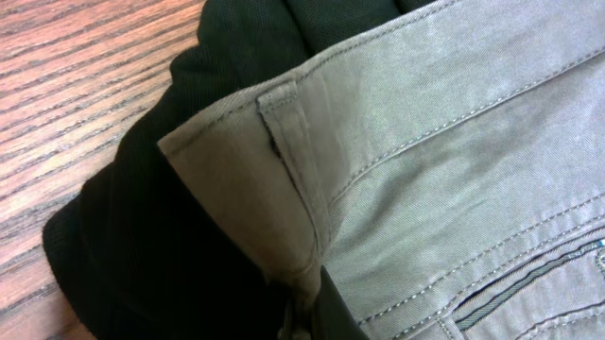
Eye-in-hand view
Question: How far would my fingertips travel in a straight line to get to the grey cloth seen at <400, 166>? [centimeters] Number only.
Answer: 5.0

